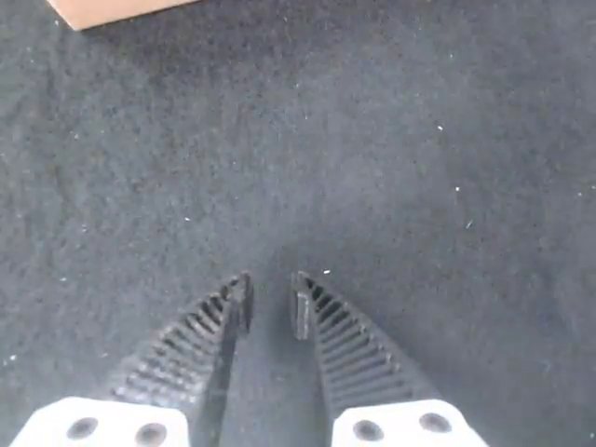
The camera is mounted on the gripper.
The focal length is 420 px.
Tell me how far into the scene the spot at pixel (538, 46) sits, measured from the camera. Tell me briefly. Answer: Estimated at 15.6 cm.
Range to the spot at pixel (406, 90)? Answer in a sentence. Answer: It's about 14.8 cm away.
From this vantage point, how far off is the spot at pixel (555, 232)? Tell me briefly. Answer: Estimated at 13.9 cm.
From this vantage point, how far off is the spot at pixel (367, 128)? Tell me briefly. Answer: Around 14.6 cm.
